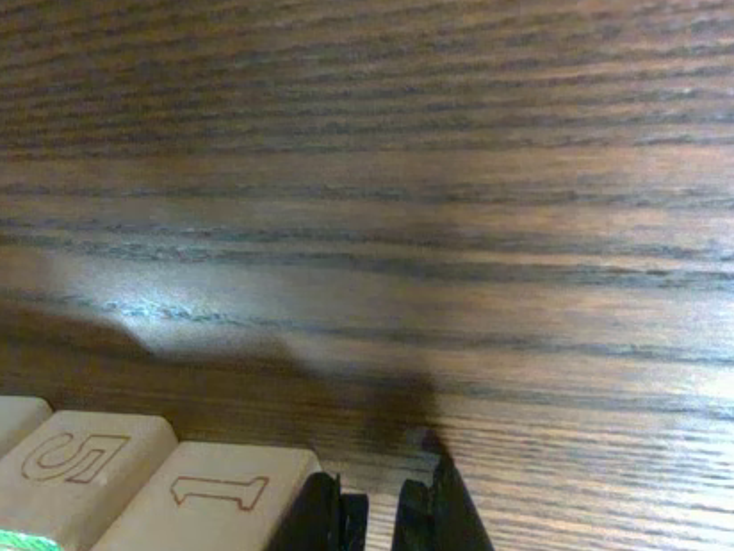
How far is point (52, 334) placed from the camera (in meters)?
0.111

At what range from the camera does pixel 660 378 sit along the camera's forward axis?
3.09 inches

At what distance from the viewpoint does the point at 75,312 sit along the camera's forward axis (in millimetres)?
106

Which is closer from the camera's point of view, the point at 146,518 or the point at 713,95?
the point at 713,95

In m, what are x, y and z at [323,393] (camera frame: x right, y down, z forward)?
(-0.007, 0.020, 0.096)

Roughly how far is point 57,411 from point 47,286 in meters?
0.032

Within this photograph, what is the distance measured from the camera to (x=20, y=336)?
11.4 centimetres

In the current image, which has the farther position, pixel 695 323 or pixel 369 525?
pixel 369 525

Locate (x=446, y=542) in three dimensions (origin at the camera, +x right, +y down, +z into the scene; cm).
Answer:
(0.9, 3.1, 6.7)

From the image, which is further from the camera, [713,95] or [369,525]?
[369,525]

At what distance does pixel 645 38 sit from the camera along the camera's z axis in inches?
2.48

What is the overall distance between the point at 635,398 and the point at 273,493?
0.058 meters

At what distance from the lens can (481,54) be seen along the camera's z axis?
0.068m

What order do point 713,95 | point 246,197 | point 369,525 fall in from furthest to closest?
point 369,525 > point 246,197 > point 713,95

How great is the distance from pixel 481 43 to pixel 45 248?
3.21 inches

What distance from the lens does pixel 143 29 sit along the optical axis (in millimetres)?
79

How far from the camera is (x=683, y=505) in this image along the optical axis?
0.281 feet

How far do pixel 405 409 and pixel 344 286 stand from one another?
23 mm

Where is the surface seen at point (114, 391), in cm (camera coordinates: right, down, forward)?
(-5.0, 2.3, 11.2)

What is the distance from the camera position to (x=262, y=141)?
0.081m

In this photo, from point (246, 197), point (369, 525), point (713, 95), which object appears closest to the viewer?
point (713, 95)

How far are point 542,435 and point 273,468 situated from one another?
0.046 meters

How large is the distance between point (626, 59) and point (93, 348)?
0.100m
